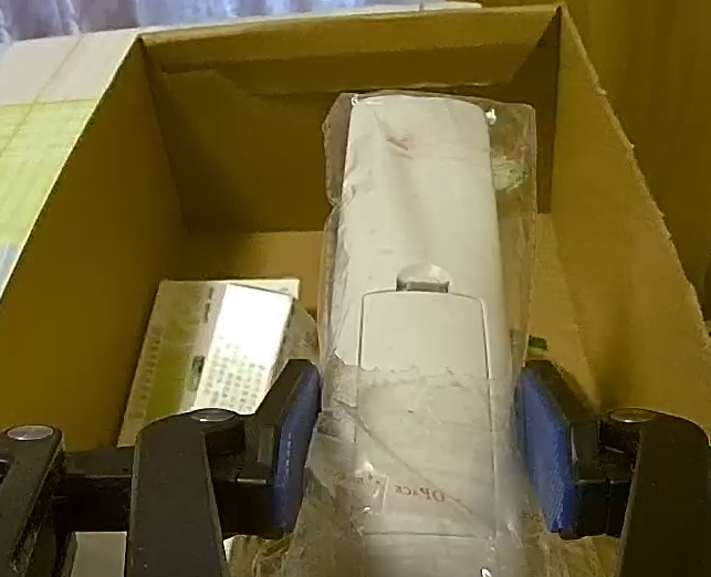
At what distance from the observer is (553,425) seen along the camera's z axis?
0.109m

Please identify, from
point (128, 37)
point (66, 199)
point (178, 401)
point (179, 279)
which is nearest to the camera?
point (66, 199)

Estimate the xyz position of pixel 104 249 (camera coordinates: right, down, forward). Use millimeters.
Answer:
(-106, -15, 338)

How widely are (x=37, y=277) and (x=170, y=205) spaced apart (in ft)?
0.521

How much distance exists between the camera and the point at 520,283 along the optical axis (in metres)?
0.162

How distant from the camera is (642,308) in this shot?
0.879 ft

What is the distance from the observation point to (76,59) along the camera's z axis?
64.8 cm

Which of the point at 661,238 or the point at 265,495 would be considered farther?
the point at 661,238

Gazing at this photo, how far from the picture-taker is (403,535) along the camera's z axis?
0.126m

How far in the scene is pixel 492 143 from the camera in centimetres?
18.9

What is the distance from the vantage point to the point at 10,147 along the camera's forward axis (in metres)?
0.555

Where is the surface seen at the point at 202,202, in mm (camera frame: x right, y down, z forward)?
(-84, -46, 448)

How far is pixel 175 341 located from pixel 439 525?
0.264 m

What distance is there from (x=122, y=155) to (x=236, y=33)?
79mm

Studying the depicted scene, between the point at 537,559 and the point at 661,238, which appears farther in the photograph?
the point at 661,238

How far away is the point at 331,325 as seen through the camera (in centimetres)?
15.8

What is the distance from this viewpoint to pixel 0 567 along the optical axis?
0.212 feet

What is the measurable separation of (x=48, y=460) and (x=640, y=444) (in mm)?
66

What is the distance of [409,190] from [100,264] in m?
0.195

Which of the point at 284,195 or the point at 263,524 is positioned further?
the point at 284,195

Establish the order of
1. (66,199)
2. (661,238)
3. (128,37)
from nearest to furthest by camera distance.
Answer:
(661,238)
(66,199)
(128,37)

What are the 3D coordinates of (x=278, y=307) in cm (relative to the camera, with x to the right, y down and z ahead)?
(-2.7, 0.7, 29.3)

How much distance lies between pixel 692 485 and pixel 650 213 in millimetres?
190
